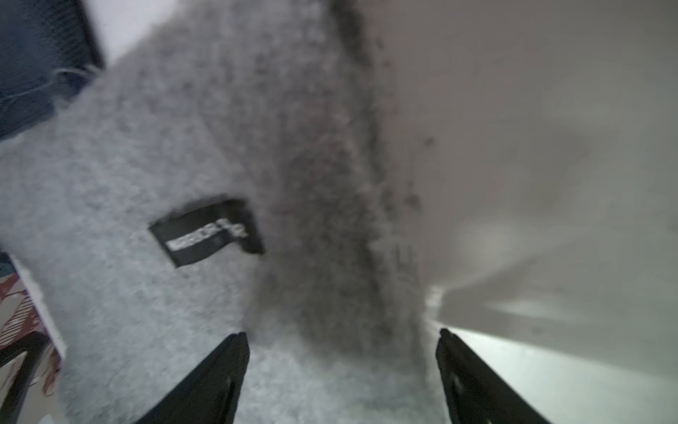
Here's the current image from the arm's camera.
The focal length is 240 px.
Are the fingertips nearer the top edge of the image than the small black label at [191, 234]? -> No.
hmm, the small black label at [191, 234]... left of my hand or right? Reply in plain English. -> The small black label at [191, 234] is positioned to the gripper's left.
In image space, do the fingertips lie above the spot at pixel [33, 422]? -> Yes.
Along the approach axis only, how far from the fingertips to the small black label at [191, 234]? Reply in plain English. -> For the fingertips to be even with the small black label at [191, 234], the arm must advance 0.014 meters.
